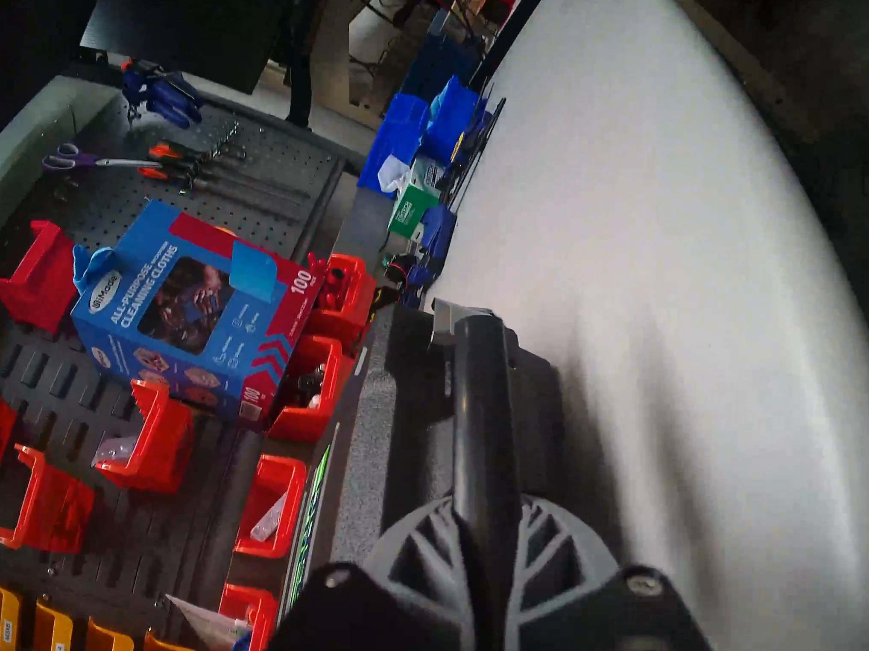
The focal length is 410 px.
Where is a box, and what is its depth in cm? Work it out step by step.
Pixel: (418, 193)
Opposite edges: (399, 233), (435, 162)
Apparent size = sqrt((435 - 399)**2 + (233 - 162)**2) = 80 px
Physical size ~ 15.4 cm
Distance = focal length * physical size / apparent size = 410 * 15.4 / 80 = 78.9 cm
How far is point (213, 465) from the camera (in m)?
0.54
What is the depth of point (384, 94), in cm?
111.5
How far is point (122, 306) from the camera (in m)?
0.38
